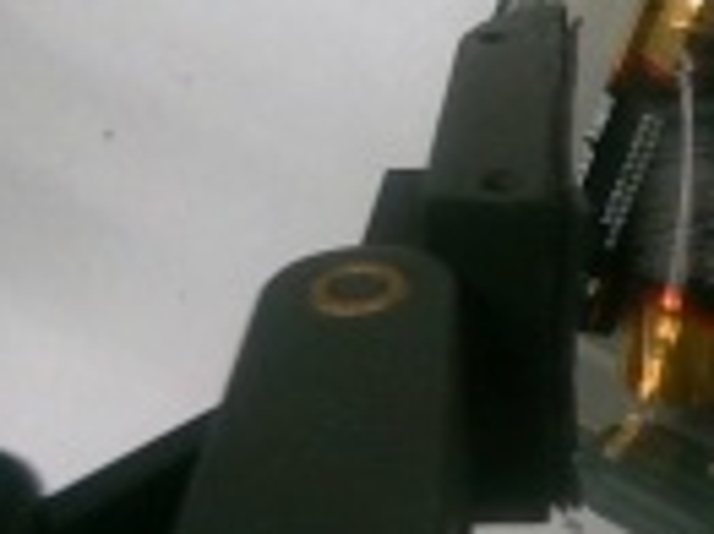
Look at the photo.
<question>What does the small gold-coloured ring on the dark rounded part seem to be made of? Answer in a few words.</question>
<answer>Brass-coloured metal</answer>
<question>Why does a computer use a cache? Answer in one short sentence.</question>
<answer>A cache keeps often-used data close at hand so it can be fetched faster.</answer>
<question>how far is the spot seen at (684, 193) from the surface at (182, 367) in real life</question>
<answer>0.106 meters.</answer>
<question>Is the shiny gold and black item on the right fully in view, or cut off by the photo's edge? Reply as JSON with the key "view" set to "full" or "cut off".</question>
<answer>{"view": "cut off"}</answer>
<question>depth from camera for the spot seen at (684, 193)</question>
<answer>0.142 meters.</answer>
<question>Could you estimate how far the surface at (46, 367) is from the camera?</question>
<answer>0.237 meters.</answer>
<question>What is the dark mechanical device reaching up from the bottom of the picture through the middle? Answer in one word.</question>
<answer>Gripper</answer>
